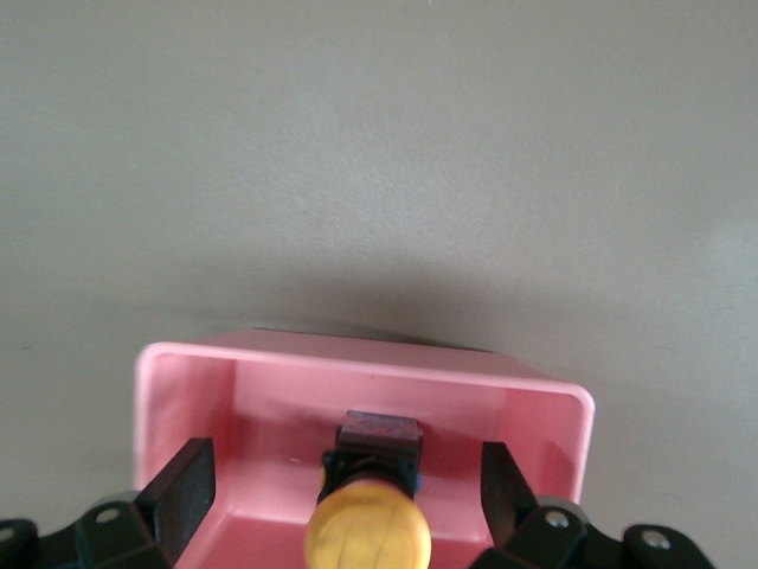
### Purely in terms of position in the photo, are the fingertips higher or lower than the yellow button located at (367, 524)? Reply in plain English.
The fingertips are higher in the photo.

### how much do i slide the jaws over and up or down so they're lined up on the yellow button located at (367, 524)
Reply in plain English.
Relative to where the gripper currently aims, the yellow button located at (367, 524) lies 0.6 centimetres to the right and 0.4 centimetres down.

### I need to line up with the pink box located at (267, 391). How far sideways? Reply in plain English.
With respect to the gripper tips, the lateral displacement of the pink box located at (267, 391) is 4.3 centimetres to the left.

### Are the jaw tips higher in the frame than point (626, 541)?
Yes.

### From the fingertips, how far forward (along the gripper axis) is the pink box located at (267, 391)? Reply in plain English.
Along the gripper's pointing direction, the pink box located at (267, 391) lies ahead of the fingertips by 5.2 centimetres.

